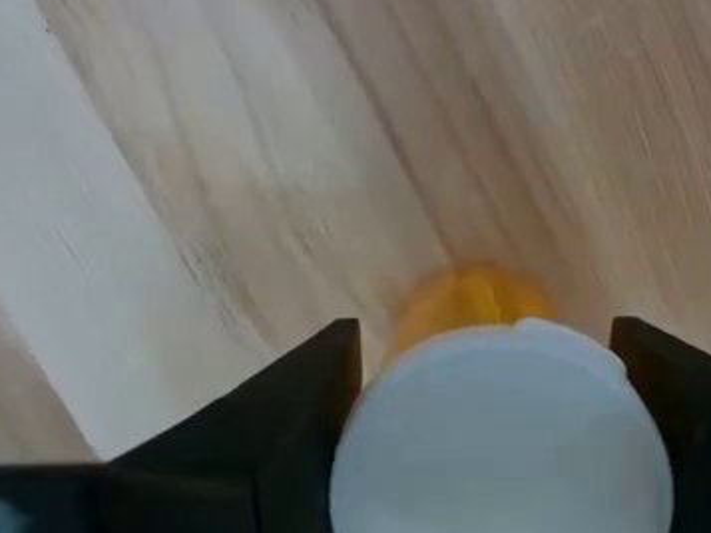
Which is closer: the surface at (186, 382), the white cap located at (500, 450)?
the white cap located at (500, 450)

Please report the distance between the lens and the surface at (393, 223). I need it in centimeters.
about 14.5 centimeters

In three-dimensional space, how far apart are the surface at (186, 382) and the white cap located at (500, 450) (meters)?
about 0.097 meters

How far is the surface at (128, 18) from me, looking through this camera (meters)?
about 0.144 meters

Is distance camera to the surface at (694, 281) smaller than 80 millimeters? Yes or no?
no

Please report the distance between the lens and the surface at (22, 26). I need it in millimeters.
about 148 millimeters

